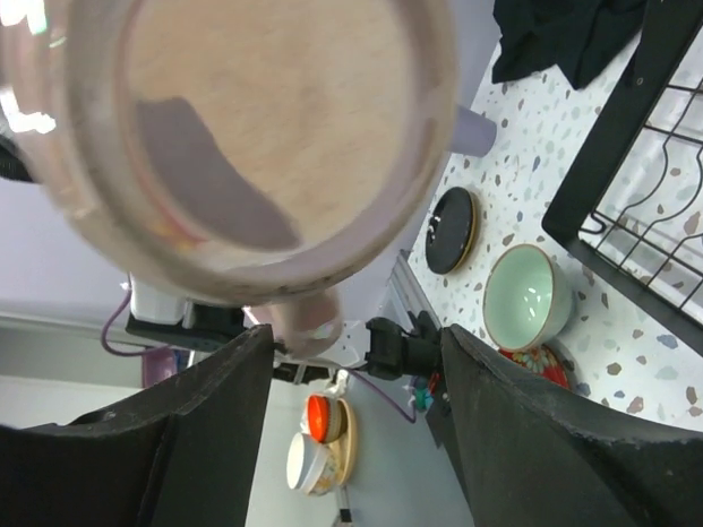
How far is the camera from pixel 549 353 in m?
0.485

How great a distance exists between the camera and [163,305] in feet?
1.604

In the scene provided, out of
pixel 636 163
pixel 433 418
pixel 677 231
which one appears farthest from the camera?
pixel 433 418

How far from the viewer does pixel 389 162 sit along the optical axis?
0.336ft

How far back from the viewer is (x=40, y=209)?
803 millimetres

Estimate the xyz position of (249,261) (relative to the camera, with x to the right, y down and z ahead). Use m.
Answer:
(-0.022, 0.000, 0.099)

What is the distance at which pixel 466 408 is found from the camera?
11.0 centimetres

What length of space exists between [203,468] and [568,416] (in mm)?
63

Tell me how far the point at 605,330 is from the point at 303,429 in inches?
30.85

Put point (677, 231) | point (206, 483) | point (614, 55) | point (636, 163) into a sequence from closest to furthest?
point (206, 483)
point (677, 231)
point (636, 163)
point (614, 55)

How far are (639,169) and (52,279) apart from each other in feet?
3.207

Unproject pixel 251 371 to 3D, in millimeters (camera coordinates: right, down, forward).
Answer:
(-25, 27, 112)

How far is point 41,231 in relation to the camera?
82.1cm

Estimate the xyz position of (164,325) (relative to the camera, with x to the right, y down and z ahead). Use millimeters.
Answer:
(-220, 73, 526)

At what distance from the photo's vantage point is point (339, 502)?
1009 mm

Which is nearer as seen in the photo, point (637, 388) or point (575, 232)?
point (637, 388)

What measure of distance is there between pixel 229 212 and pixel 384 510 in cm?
86.8

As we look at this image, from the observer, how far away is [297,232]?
0.331 ft

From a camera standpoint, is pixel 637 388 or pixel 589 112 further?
pixel 589 112

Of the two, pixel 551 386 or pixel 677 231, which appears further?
pixel 677 231

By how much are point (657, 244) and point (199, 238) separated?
0.444m

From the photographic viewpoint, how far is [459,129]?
0.685 m

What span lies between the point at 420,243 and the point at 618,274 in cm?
50.9
